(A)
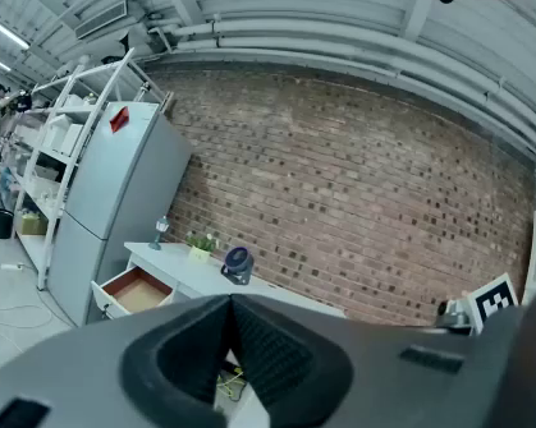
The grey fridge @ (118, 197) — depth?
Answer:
2.7 ft
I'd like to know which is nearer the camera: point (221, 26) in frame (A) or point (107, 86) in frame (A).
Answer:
point (107, 86) in frame (A)
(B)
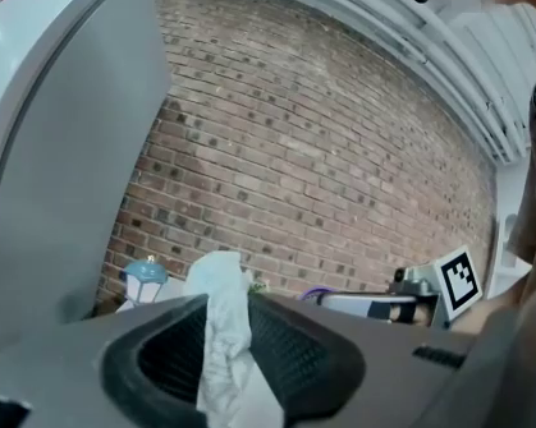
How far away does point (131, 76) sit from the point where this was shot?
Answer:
1.1 ft
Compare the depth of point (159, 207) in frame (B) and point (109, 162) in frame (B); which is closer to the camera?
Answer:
point (109, 162) in frame (B)
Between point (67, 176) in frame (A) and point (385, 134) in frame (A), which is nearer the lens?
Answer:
point (67, 176) in frame (A)
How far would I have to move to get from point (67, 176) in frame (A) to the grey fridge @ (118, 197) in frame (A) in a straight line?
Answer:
1.8 ft
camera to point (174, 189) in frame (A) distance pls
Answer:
4.4 ft
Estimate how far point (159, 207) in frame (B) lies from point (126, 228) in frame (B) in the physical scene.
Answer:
0.5 ft
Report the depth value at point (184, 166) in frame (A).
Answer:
4.5 ft
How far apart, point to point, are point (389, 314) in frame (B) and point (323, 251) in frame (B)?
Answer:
2.3 ft
